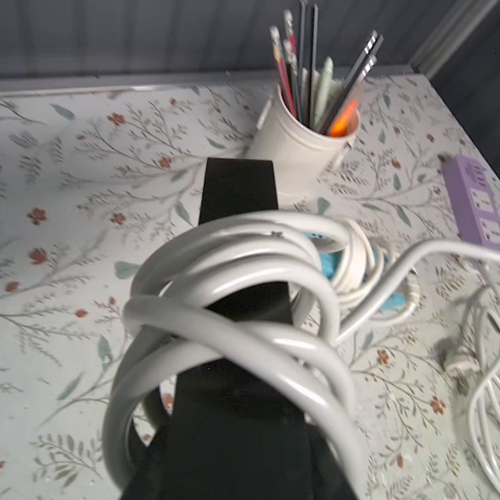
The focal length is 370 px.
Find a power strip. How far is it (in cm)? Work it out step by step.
Position in the image: (472, 197)
Opposite edges: (454, 212), (495, 200)
Span in pixels = sqrt((495 - 454)**2 + (212 - 200)**2) = 43 px
True span ~ 6.7 cm
Distance = focal length * true span / span in pixels = 370 * 6.7 / 43 = 57.7 cm
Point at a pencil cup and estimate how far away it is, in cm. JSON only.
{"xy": [303, 153], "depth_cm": 38.7}
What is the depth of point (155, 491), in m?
0.068
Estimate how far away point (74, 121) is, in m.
0.415
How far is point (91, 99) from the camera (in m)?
0.435
